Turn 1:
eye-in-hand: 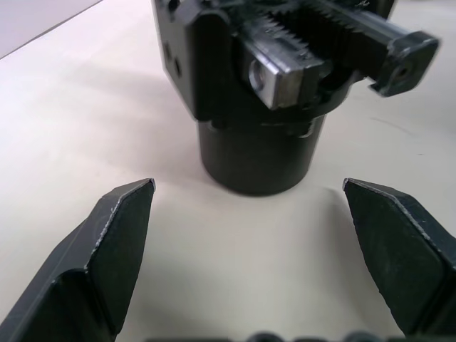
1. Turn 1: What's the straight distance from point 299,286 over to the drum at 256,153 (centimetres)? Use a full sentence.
A straight line from point 299,286 to the drum at 256,153 would be 4.6 centimeters long.
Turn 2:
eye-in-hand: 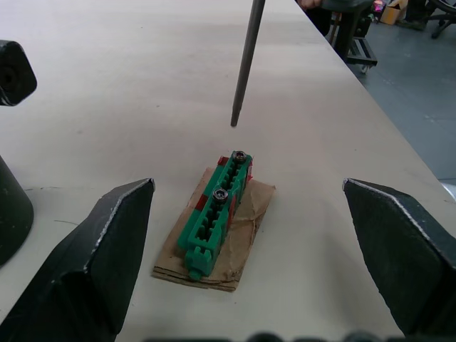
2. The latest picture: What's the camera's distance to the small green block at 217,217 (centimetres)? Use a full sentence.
The small green block at 217,217 appears at a camera distance of 9.5 centimeters.
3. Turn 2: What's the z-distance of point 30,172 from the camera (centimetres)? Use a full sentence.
Point 30,172 has a depth from the camera of 12.7 centimeters.
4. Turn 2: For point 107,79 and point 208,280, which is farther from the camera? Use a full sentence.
As for point 107,79 and point 208,280, the farther away is point 107,79.
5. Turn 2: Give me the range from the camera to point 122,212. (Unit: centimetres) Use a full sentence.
Seen from the camera, point 122,212 lies at a depth of 7.4 centimeters.
